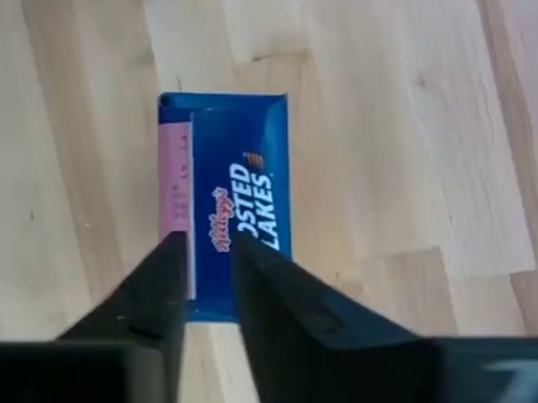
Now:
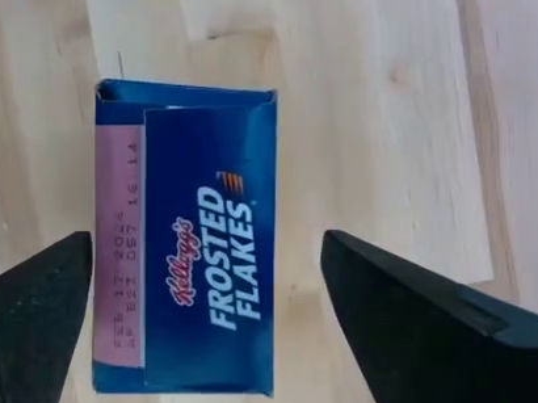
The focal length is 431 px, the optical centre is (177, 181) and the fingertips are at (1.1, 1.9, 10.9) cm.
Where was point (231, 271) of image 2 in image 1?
[257, 225]
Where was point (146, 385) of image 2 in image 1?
[197, 312]
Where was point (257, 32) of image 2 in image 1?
[295, 52]
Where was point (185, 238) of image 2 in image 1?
[222, 201]
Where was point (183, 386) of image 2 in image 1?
[222, 313]
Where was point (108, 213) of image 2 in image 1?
[167, 186]
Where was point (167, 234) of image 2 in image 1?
[209, 199]
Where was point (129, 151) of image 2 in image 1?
[181, 141]
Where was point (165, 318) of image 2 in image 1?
[210, 261]
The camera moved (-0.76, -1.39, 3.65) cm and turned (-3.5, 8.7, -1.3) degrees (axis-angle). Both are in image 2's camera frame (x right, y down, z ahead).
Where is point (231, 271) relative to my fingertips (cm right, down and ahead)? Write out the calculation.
In image 1: (257, 225)
Lens distortion: small
Corrected for the turn = (257, 225) rotated by (3.5, -8.7, 1.3) degrees = (190, 199)
Disparity in y = 199 - 271 = -72 px
Pixels from centre = 199 - 181 = 18 px
Depth = (focal length * move down - pixels from centre * move ahead) / disparity = (431 * (-1.39) - 18 * 3.65) / (-72) = (-599.09 - 65.7) / (-72) = -664.79 / (-72) = 9.2 cm
Right of the camera = (x - centre x) * depth / focal length = (231 - 177) * 9.2 / 431 = 1.2 cm
Down from the camera = (y - centre y) * depth / focal length = (271 - 181) * 9.2 / 431 = 1.9 cm
Offset = (right, down, depth) - fingertips = (1.2, 1.9, 9.2) - (1.1, 1.9, 10.9) = (0.1, 0.0, -1.7) cm
If I closed now, would that point be between the fingertips? yes
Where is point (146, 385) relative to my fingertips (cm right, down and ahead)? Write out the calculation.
In image 1: (197, 312)
Lens distortion: small
Corrected for the turn = (197, 312) rotated by (3.5, -8.7, 1.3) degrees = (129, 284)
Disparity in y = 284 - 385 = -101 px
Pixels from centre = 284 - 181 = 103 px
Depth = (focal length * move down - pixels from centre * move ahead) / disparity = (431 * (-1.39) - 103 * 3.65) / (-101) = (-599.09 - 375.95) / (-101) = -975.04 / (-101) = 9.7 cm
Right of the camera = (x - centre x) * depth / focal length = (146 - 177) * 9.7 / 431 = -0.7 cm
Down from the camera = (y - centre y) * depth / focal length = (385 - 181) * 9.7 / 431 = 4.6 cm
Offset = (right, down, depth) - fingertips = (-0.7, 4.6, 9.7) - (1.1, 1.9, 10.9) = (-1.8, 2.7, -1.2) cm
If I closed now, would that point be between the fingertips? no
